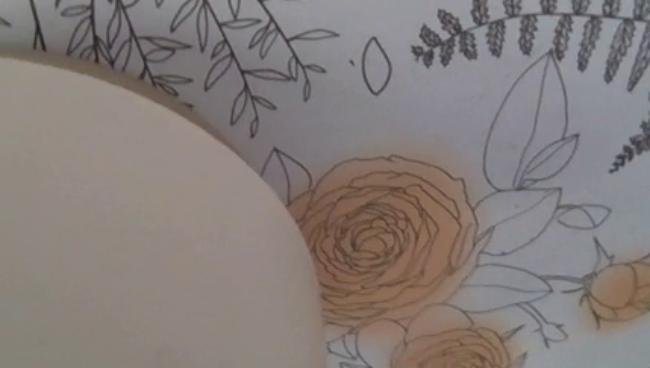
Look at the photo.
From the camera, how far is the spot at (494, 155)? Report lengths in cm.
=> 11.5 centimeters
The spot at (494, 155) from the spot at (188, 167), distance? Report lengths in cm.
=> 6.0 centimeters
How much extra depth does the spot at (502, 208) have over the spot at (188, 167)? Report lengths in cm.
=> 4.6 centimeters
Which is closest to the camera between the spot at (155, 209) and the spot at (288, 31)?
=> the spot at (155, 209)
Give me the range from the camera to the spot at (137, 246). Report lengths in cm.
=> 6.1 centimeters
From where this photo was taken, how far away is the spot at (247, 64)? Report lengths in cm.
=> 9.9 centimeters
